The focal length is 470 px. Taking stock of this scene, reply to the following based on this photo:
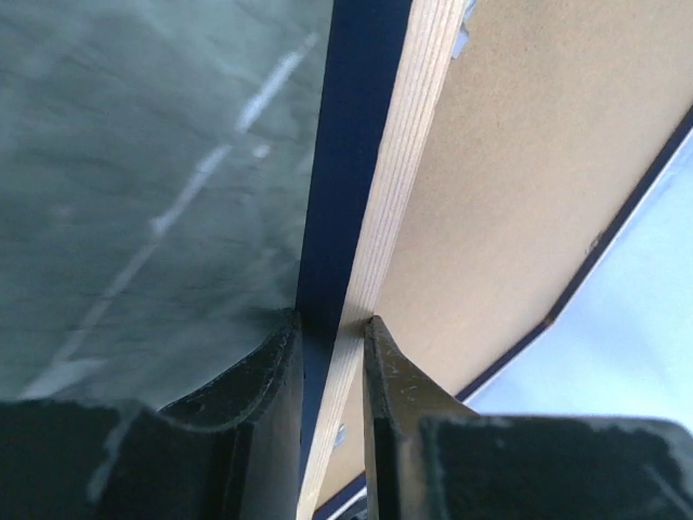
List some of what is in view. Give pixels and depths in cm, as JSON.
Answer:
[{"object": "navy moulding", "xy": [354, 130], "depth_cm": 10.2}]

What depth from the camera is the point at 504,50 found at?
0.132 meters

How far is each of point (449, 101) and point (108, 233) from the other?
9.2cm

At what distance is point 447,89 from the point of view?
12.4 cm

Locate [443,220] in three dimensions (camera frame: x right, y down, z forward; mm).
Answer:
(37, -15, 176)

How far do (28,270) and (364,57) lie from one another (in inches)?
2.87

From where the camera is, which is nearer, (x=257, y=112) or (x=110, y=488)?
(x=110, y=488)

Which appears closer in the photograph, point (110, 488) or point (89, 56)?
point (110, 488)

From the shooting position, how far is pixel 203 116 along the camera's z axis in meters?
0.085

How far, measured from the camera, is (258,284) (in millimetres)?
127

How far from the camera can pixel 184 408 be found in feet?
0.236

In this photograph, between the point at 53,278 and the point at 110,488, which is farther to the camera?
the point at 53,278

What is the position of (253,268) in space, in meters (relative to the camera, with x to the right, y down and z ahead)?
(-0.024, 0.002, 0.121)

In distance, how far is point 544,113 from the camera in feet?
0.574

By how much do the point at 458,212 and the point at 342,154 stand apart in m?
0.087

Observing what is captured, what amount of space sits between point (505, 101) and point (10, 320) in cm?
14.3

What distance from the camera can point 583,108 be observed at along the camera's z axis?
0.653 feet

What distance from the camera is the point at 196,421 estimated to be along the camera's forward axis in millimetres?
68
